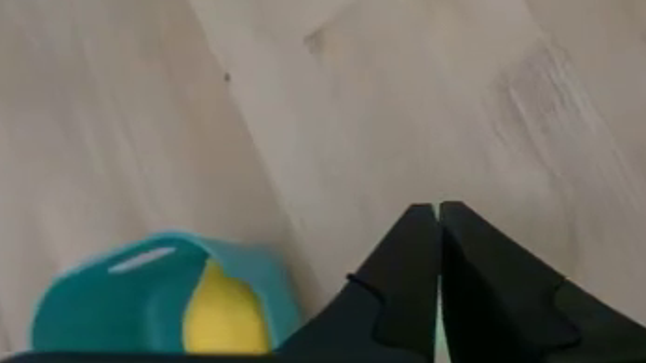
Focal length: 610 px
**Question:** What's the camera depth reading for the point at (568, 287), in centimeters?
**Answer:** 7.1 cm

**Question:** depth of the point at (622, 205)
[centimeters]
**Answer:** 22.3 cm

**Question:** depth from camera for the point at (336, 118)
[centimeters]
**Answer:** 27.6 cm

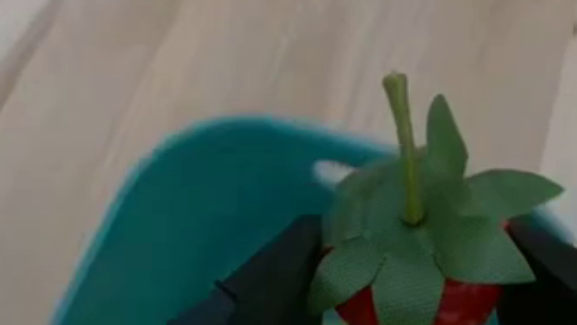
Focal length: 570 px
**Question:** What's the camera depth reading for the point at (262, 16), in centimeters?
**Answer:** 21.1 cm

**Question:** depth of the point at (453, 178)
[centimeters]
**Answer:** 8.6 cm

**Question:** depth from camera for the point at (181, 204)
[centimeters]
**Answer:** 14.4 cm

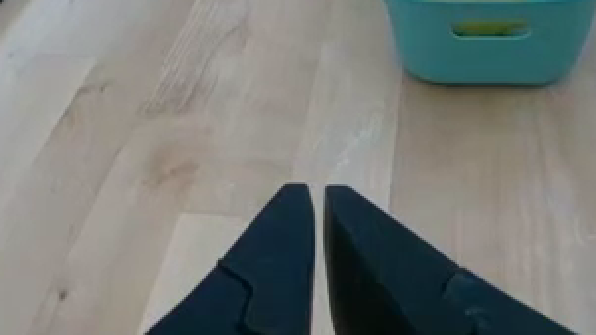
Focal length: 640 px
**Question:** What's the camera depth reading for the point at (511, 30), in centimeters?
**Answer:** 30.4 cm

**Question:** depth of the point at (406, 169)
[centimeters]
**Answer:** 30.1 cm

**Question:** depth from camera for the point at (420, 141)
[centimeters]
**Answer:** 31.1 cm

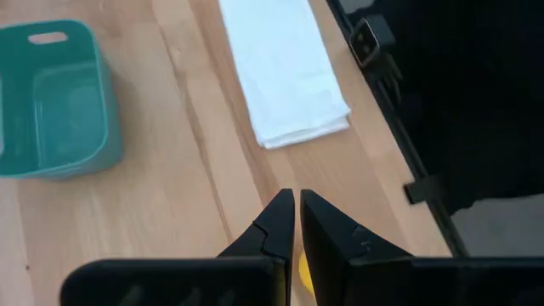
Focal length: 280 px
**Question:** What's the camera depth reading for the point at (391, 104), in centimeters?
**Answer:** 36.0 cm

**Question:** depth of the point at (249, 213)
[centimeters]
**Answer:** 30.3 cm

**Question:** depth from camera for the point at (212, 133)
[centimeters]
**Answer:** 32.5 cm

